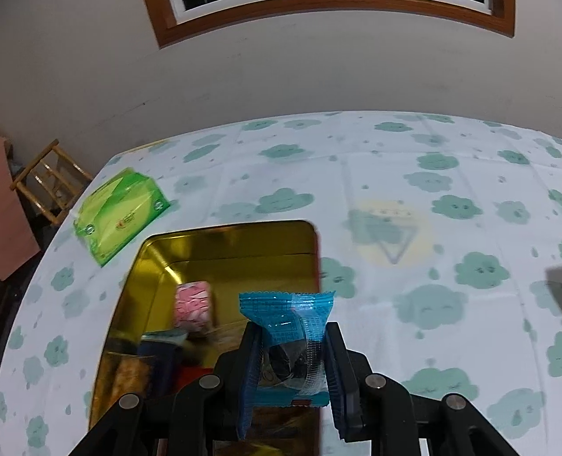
Range to the spot at x=496, y=434 in millimetres? Answer in JSON. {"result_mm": 37}
Estimate the camera's range to the blue snack packet near x=288, y=336. (in millimetres) Answer in JSON. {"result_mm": 102}
Which is farther away in this picture, the spot at x=112, y=167 or the spot at x=354, y=236? Answer in JSON. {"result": "spot at x=112, y=167"}
Please report the distance between the lens and the spot at x=92, y=140. (in millimetres) Answer in JSON. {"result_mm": 1229}
What depth would a depth sensor at the camera report for the spot at x=273, y=314 in millimetres? Answer in JSON. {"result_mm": 109}
Depth order question: does the spot at x=97, y=128 come after the spot at x=295, y=159 going away from the camera? Answer in JSON. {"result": true}
How far does the spot at x=92, y=140 sit from the blue snack packet near x=288, y=336 in millimetres? Answer in JSON. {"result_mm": 1666}
Measure the straight-line distance from the spot at x=97, y=128 to the spot at x=295, y=159. (in millimetres) Answer in JSON. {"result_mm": 1387}
